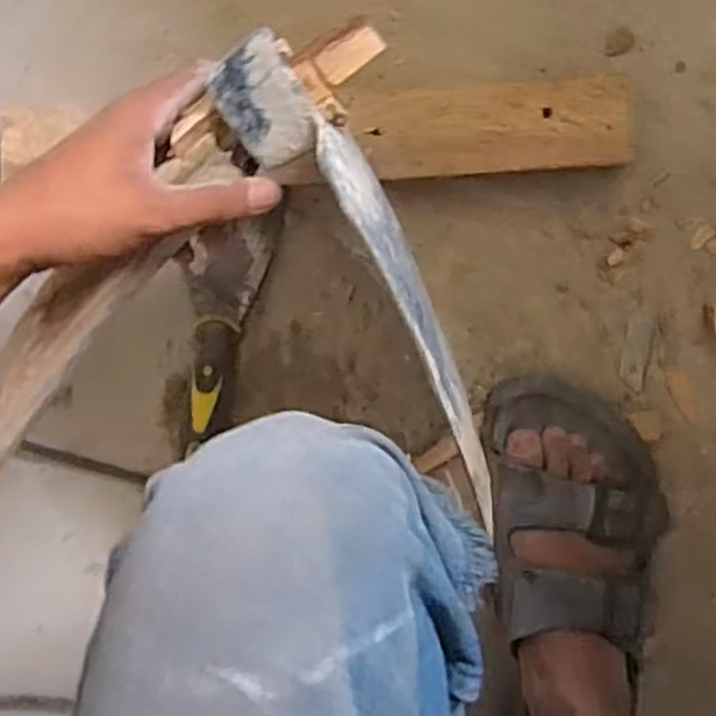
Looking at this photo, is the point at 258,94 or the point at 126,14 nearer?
the point at 258,94

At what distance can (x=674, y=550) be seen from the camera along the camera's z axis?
0.592 meters

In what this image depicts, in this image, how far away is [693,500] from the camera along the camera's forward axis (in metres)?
0.577

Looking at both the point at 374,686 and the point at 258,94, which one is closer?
the point at 374,686

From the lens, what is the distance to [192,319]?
0.578 metres

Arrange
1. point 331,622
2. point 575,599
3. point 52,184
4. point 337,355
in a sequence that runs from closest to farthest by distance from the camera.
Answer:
1. point 331,622
2. point 52,184
3. point 575,599
4. point 337,355

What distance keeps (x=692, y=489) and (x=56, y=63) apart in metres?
0.536

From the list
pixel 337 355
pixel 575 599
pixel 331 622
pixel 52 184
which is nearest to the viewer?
pixel 331 622

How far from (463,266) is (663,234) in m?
0.141

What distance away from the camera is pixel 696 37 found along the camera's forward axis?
496 millimetres

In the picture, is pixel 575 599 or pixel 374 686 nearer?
pixel 374 686

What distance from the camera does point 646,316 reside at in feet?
1.780

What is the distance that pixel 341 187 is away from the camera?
0.344 metres

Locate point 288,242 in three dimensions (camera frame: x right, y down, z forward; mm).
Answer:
(-46, -83, 561)

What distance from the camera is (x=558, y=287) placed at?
548 mm

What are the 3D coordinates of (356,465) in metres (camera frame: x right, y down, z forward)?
(0.001, 0.037, 0.308)

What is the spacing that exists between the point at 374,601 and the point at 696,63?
1.358 feet

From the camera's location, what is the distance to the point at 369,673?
291 mm

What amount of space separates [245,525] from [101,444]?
0.336m

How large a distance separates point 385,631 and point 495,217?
1.047ft

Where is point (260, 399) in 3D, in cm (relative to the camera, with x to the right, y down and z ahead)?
(-6.3, 2.4, 58.0)

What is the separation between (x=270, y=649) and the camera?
0.280 metres

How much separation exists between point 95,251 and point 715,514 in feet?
1.467
